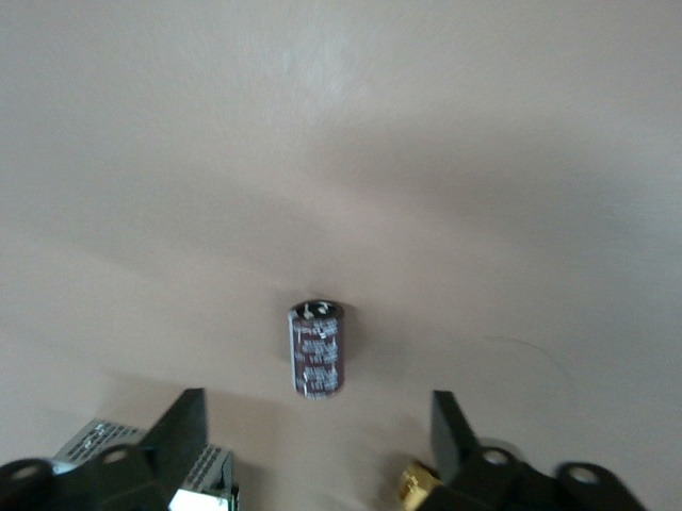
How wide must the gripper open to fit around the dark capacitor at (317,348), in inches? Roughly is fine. 1 inch
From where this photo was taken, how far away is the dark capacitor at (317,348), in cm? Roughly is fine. 22 centimetres
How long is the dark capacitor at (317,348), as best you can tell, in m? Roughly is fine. 0.05 metres
